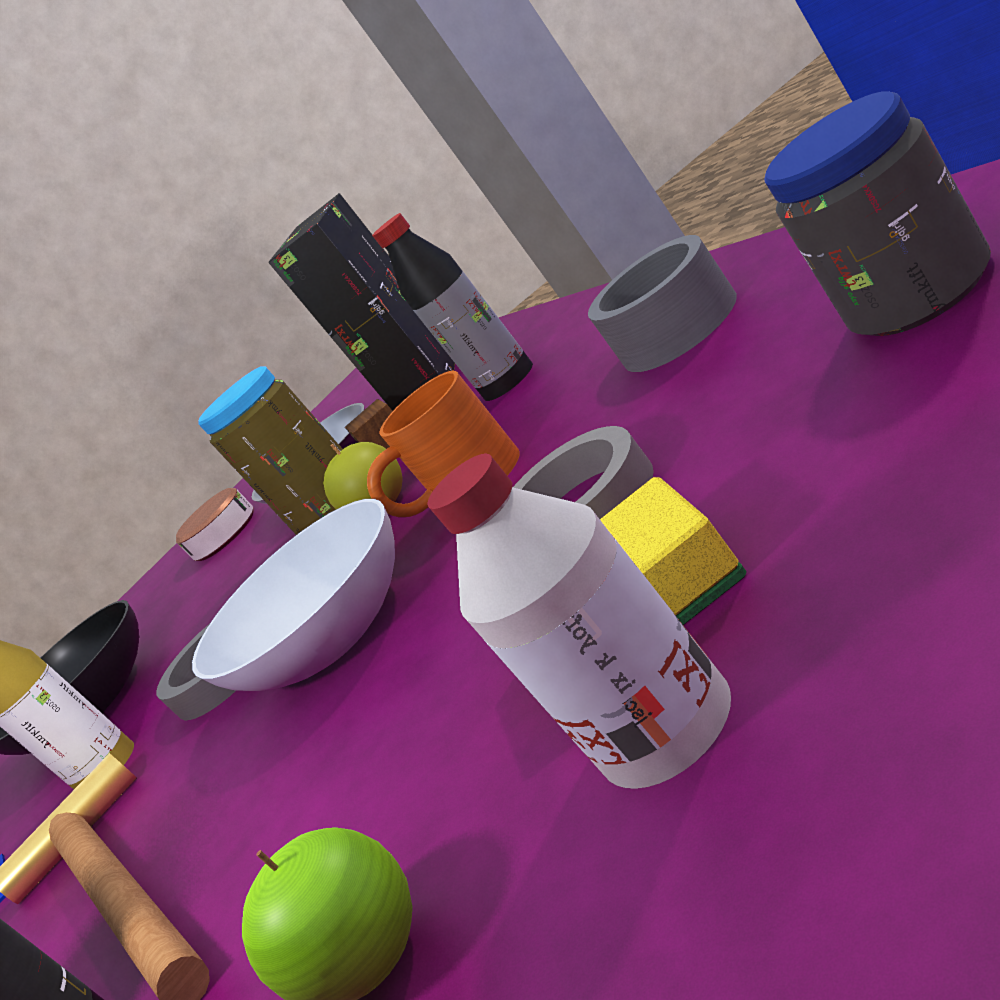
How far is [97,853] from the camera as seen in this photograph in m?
0.667

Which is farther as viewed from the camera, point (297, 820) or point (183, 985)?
point (297, 820)

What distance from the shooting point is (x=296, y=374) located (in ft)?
12.197

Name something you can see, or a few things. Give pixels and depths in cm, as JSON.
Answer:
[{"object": "bottle", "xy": [453, 311], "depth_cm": 91.1}, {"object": "bowl", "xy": [297, 597], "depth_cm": 81.2}]

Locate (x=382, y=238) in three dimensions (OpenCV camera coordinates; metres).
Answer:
(-0.097, -0.215, 0.897)

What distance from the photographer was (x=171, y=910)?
602mm

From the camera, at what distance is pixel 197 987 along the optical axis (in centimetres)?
51.3

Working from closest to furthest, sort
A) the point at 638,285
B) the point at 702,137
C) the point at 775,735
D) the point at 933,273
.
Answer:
the point at 775,735
the point at 933,273
the point at 638,285
the point at 702,137

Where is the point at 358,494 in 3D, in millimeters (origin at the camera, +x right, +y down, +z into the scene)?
(-113, -4, 869)

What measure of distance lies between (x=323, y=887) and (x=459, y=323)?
581 millimetres

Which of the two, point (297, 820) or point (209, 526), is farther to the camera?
point (209, 526)

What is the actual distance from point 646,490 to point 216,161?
327.9 centimetres

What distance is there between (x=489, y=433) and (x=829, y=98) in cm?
301.7

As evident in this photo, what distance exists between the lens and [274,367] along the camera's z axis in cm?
369.4

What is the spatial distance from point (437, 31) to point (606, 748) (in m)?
1.847

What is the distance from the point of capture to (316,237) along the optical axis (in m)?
0.990

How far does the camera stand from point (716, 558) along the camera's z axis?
1.615 feet

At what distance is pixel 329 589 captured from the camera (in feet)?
2.646
